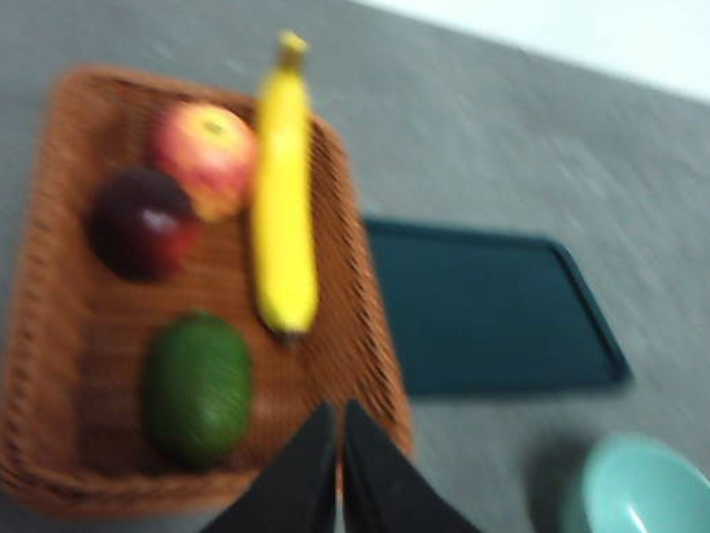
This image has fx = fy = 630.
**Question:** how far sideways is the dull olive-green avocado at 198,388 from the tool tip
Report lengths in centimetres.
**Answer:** left 7.0 centimetres

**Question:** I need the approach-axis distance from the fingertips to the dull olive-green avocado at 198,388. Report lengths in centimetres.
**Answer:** about 16.1 centimetres

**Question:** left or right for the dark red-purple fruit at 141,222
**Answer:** left

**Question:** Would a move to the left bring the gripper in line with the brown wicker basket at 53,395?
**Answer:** yes

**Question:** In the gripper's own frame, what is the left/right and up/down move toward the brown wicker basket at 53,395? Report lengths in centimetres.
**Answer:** left 13.8 centimetres, then down 9.1 centimetres

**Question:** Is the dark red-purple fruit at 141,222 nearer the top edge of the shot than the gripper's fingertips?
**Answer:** yes

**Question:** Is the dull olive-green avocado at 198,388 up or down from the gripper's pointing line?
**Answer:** down

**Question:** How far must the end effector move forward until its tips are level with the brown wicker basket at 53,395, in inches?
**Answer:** about 6.2 inches

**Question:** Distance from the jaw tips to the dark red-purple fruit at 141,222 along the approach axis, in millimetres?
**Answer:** about 233 millimetres

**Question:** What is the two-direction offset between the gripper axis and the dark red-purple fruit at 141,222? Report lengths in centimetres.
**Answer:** left 11.2 centimetres, then down 2.7 centimetres

